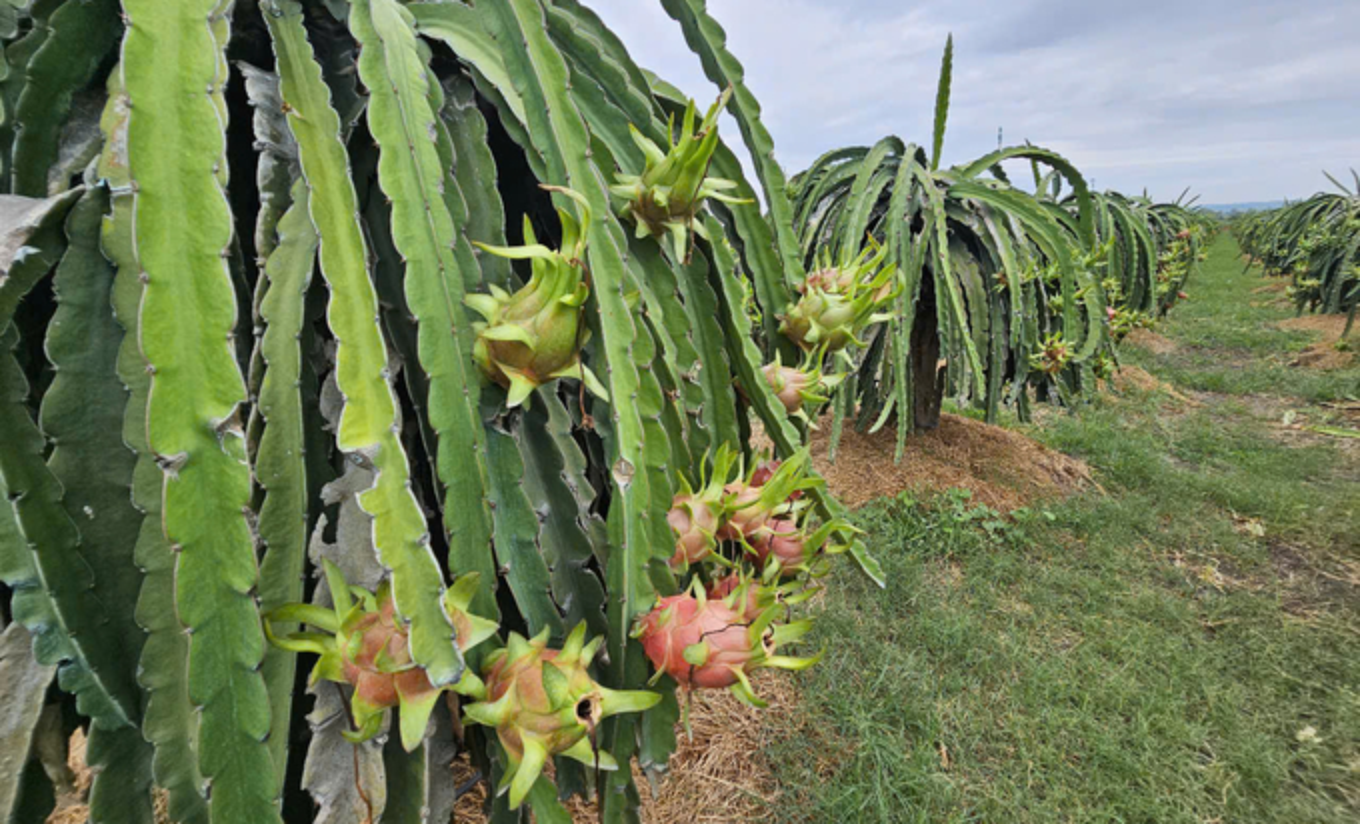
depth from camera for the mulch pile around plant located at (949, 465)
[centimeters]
296.1 cm
